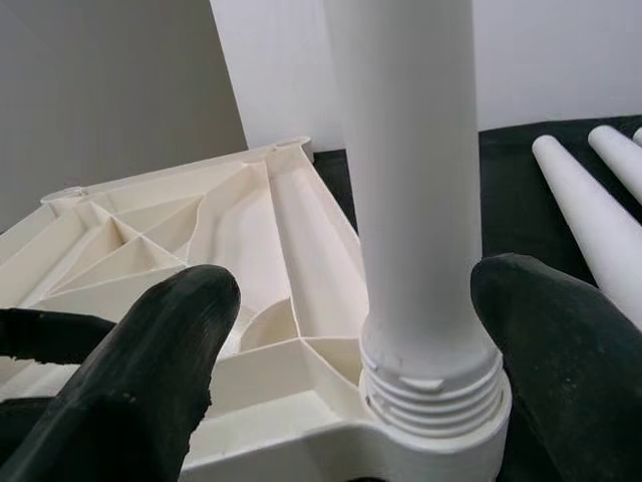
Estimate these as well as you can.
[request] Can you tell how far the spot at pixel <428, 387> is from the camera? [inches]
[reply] 5.1in.
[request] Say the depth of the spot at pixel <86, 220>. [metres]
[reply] 0.446m.
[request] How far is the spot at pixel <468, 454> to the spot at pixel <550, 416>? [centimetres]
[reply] 7.4cm.
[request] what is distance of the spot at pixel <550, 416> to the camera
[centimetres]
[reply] 7.1cm.
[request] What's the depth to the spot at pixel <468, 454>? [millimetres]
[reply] 132mm.
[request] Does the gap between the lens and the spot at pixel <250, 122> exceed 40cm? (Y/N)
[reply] Y.
